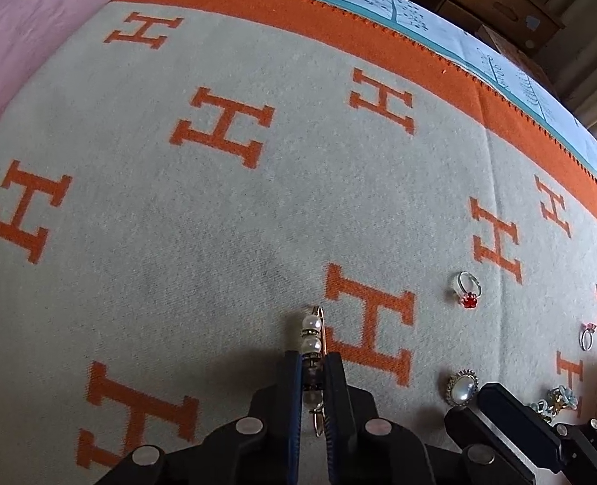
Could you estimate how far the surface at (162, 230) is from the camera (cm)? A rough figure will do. 13 cm
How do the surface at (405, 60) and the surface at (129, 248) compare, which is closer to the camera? the surface at (129, 248)
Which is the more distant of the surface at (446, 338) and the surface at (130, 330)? the surface at (446, 338)
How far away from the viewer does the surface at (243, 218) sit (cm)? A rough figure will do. 14 cm
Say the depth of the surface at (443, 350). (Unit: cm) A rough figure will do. 14 cm
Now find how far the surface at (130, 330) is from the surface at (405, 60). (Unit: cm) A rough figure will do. 27 cm
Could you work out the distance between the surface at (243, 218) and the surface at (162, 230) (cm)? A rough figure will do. 4 cm
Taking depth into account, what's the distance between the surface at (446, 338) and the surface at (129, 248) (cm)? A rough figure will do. 15 cm
